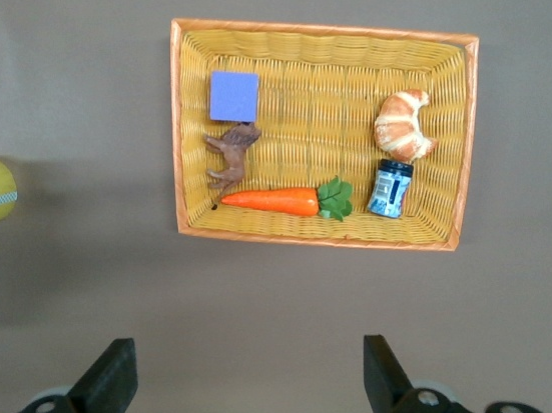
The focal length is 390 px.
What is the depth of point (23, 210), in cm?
59.9
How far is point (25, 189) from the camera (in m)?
0.593
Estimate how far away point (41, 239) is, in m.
0.606
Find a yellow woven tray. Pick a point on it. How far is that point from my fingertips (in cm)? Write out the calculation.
Where the fingertips would meet: at (251, 342), depth ≈ 16.4 cm
Yellow woven tray: at (327, 77), depth ≈ 55.3 cm
Ahead = object depth - fingertip depth = 55.3 - 16.4 = 38.9 cm
Right of the fingertips ≈ 8.3 cm
Down from the fingertips ≈ -23.8 cm
Straight-line distance = √(ahead² + right² + down²) = √(38.9² + 8.3² + (-23.8)²) = 46.4 cm
